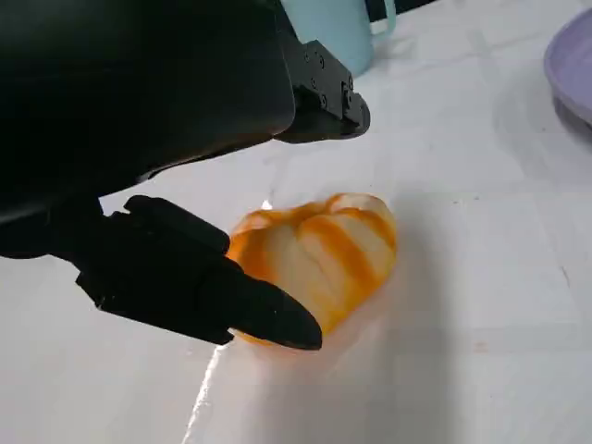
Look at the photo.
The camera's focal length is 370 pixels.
pixel (477, 339) depth estimate	0.174 m.
pixel (420, 293) depth estimate	0.203 m.
pixel (550, 292) depth estimate	0.176 m.
pixel (257, 158) depth estimate	0.385 m.
pixel (504, 60) depth estimate	0.331 m.
